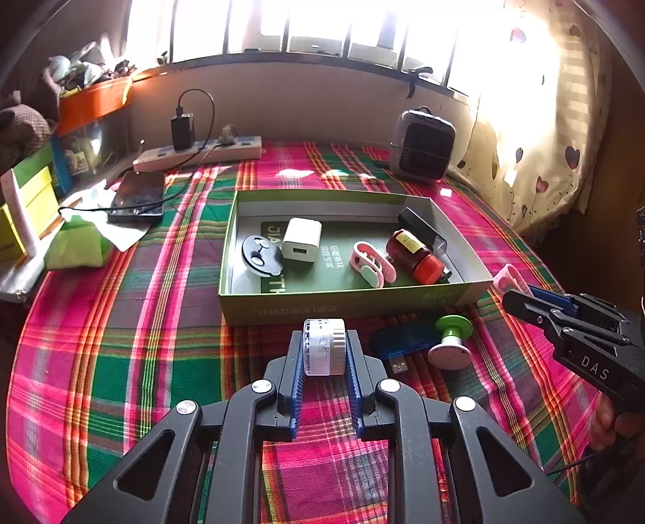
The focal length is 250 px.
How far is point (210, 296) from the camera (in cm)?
19.0
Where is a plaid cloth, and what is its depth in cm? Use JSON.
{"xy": [126, 339], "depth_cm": 14.7}
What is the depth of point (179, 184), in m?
0.323
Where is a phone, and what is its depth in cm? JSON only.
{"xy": [142, 190], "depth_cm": 26.6}
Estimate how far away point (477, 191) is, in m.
0.485
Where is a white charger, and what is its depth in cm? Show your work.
Position in the image: (301, 242)
Edge pixels: (284, 236), (319, 242)
Span in pixels = √((319 - 284)² + (242 - 236)²) = 36 px
Actual span ≈ 3.2 cm
Depth = focal length · actual span / span in pixels = 250 · 3.2 / 36 = 22.2 cm
